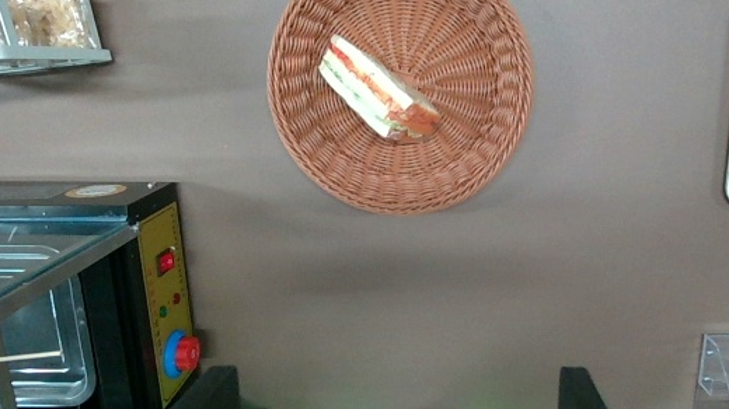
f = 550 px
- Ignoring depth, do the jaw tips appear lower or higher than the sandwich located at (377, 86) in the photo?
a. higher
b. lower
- b.
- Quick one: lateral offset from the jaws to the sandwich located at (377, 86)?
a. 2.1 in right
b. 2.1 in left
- b.
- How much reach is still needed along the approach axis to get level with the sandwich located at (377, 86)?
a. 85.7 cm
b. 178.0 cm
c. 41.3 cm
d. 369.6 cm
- c.
